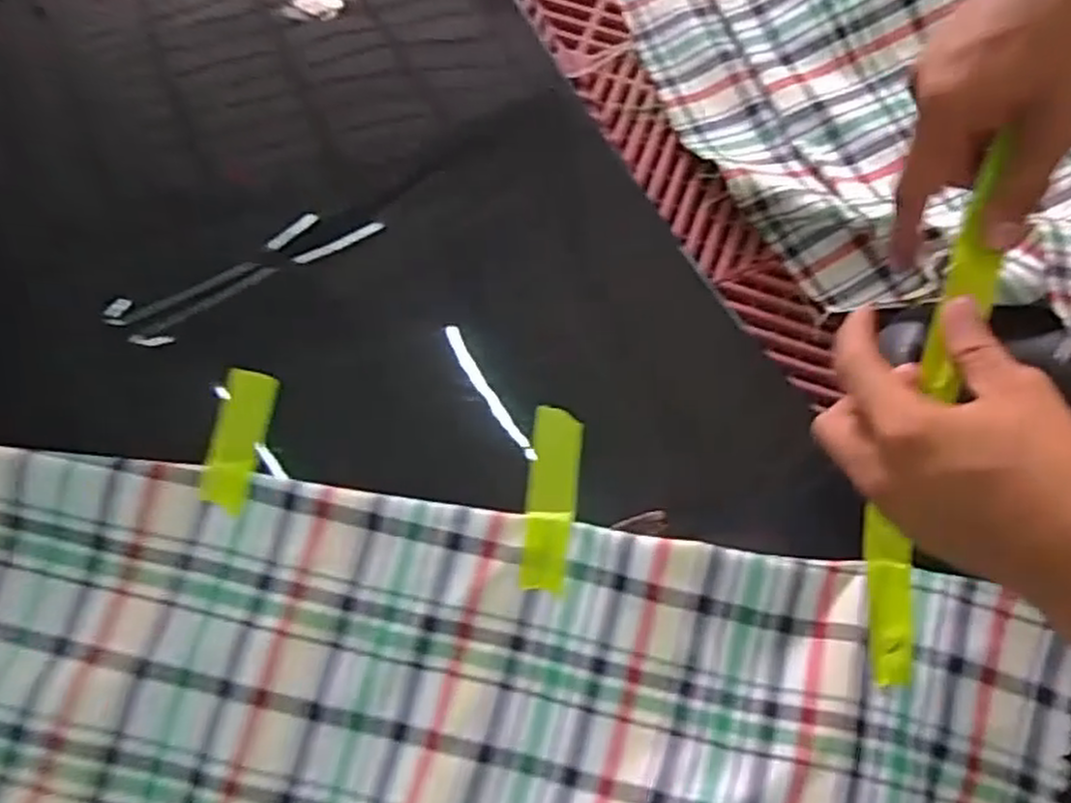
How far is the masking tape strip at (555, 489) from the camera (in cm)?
39.9
